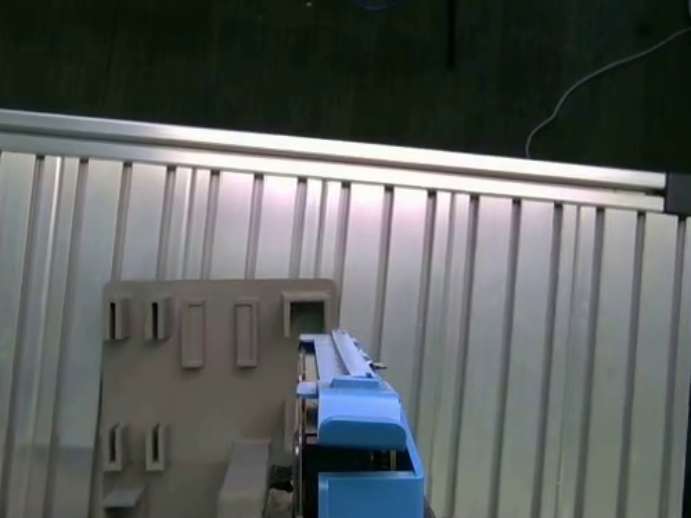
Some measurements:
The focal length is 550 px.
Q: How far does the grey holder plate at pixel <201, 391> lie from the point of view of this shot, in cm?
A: 47.3
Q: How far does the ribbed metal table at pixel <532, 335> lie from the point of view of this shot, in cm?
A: 51.2
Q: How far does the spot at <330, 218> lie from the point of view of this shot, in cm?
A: 49.8
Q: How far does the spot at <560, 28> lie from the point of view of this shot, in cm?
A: 137.2
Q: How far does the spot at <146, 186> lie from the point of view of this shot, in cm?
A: 48.2
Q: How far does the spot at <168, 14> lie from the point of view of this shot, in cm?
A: 129.2
